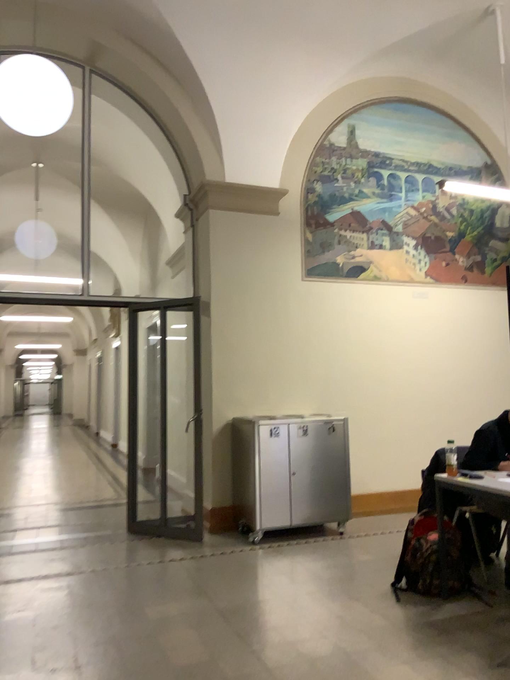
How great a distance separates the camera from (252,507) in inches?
183

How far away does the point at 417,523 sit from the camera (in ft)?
11.9

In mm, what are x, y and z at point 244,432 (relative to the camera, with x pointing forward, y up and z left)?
(4945, -879, 84)

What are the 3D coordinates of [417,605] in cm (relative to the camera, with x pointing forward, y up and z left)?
(315, -152, -91)

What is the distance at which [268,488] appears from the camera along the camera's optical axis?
15.3 ft

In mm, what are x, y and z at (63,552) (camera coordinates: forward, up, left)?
(4289, -1671, 1445)

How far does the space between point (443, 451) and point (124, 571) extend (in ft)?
7.63

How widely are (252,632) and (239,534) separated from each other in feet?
6.22

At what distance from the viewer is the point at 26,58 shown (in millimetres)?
3463

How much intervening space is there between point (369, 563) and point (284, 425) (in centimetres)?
131

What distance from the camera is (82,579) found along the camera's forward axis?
3715 millimetres

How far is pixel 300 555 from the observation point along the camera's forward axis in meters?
4.09

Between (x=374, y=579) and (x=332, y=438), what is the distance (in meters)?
1.55

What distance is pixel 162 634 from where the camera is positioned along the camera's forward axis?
2861mm

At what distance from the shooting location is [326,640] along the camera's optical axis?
276 cm

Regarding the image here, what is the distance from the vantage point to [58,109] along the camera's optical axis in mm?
3498
